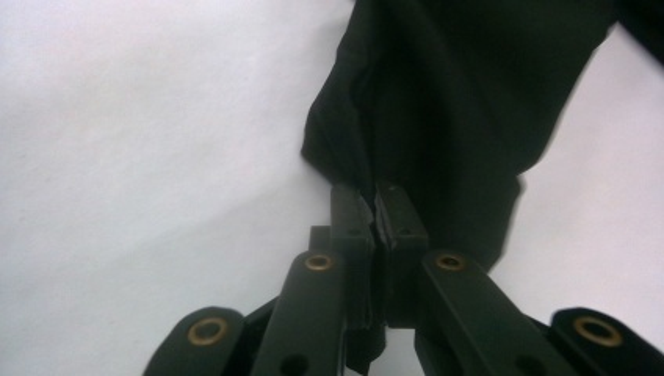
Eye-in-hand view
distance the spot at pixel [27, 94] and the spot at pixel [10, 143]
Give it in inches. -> 0.7
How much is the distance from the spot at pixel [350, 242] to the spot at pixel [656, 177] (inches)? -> 6.8
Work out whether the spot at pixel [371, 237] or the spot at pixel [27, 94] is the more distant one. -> spot at pixel [27, 94]
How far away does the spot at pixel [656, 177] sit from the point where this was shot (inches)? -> 6.3
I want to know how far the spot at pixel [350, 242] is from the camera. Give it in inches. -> 3.0
